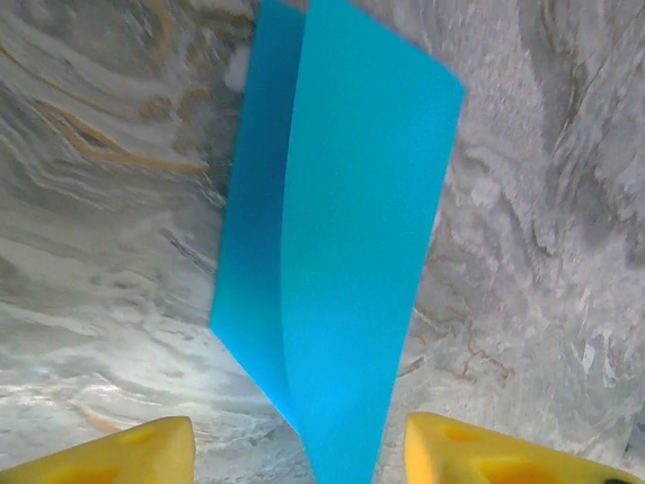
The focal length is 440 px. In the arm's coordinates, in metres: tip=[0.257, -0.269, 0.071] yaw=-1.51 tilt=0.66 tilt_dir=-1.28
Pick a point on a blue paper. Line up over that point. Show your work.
Blue paper: pixel (350, 112)
Spot straight below the gripper: (183, 340)
Offset right in the image ~ 0.053 m
Offset up in the image ~ 0.067 m
Image right, in the arm's axes = (cos(yaw), sin(yaw)) = (cos(-1.51), sin(-1.51)) = (0.061, -0.998)
Image up, in the arm's axes = (-sin(yaw), cos(yaw)) = (0.998, 0.061)
Move = offset right * image right + offset up * image up = 0.053 * (0.061, -0.998) + 0.067 * (0.998, 0.061) = (0.070, -0.049) m
Target = tip + move = (0.257, -0.269) + (0.070, -0.049) = (0.327, -0.318) m
Distance to move = sqrt(0.070**2 + (-0.049)**2) = 0.085 m
Lined up before the move (within 0.02 m)? 0.085 >= 0.02, so no
